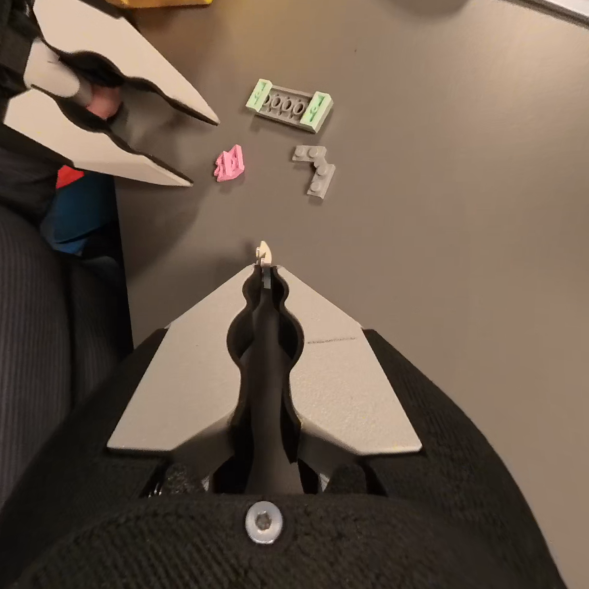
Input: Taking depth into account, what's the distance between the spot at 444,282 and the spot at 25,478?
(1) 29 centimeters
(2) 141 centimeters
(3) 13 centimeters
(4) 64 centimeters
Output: 3
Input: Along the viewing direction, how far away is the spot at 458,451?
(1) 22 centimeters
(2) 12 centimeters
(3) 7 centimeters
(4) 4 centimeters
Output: 3
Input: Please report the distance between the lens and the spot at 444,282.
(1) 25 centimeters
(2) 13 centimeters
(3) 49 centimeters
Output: 2
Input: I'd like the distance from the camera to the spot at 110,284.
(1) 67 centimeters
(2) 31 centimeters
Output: 2
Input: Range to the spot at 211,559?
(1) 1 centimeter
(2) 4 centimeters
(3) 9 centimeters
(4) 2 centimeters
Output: 2
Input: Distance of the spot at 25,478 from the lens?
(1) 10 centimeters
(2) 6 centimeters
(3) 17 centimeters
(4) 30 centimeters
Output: 2
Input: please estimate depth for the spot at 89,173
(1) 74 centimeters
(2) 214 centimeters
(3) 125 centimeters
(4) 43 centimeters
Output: 4
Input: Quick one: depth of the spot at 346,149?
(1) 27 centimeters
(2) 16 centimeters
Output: 2
